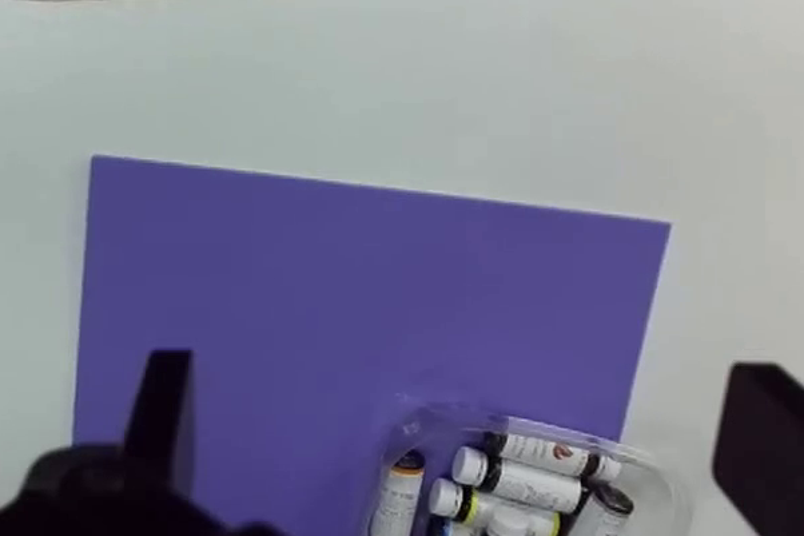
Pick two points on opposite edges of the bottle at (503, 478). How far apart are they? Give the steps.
Actual size: about 7.6 cm
Edge pixels: (454, 463), (579, 501)
Size in the image = sqrt((579 - 454)^2 + (501 - 463)^2) = 131 px
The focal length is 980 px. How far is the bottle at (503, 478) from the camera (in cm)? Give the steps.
Depth = focal length * actual size / size in the image = 980 * 7.6 / 131 = 56.9 cm
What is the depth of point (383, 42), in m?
0.518
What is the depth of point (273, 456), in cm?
60.0
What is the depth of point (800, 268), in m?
0.571
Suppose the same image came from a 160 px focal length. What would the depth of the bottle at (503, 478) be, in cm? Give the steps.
Depth = focal length * actual size / size in the image = 160 * 7.6 / 131 = 9.3 cm
